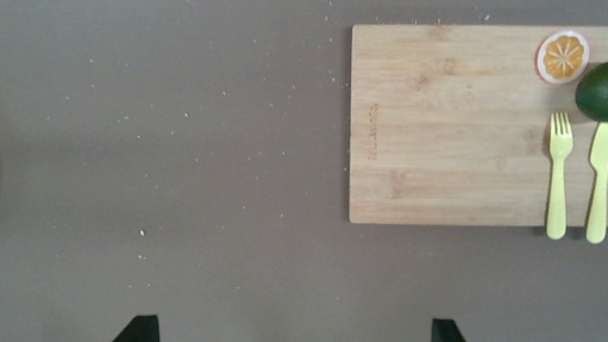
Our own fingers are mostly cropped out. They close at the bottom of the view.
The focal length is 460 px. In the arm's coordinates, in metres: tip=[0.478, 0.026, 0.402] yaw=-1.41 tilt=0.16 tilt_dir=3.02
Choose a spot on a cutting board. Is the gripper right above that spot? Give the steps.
Cutting board: pixel (452, 105)
Spot straight below the gripper: (333, 120)
Error right in the picture ≈ 0.137 m
Error up in the picture ≈ 0.020 m
Picture right, in the arm's axes = (cos(yaw), sin(yaw)) = (cos(-1.41), sin(-1.41)) = (0.160, -0.987)
Picture up, in the arm's axes = (-sin(yaw), cos(yaw)) = (0.987, 0.160)
Move = error right × picture right + error up × picture up = 0.137 × (0.160, -0.987) + 0.020 × (0.987, 0.160) = (0.042, -0.132) m
New position = tip + move = (0.478, 0.026) + (0.042, -0.132) = (0.520, -0.106) m
Distance to move = √(0.042² + (-0.132)²) = 0.139 m
Lined up (within 0.02 m)? 0.139 ≥ 0.02, so no
